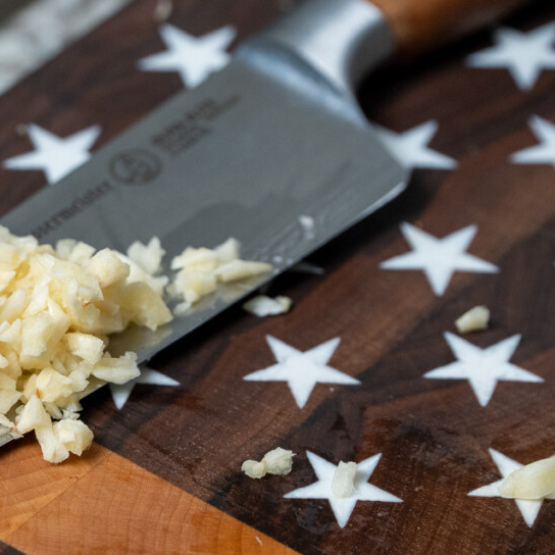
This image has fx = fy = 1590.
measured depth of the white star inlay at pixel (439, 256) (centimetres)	32.2
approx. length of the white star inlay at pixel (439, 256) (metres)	0.023
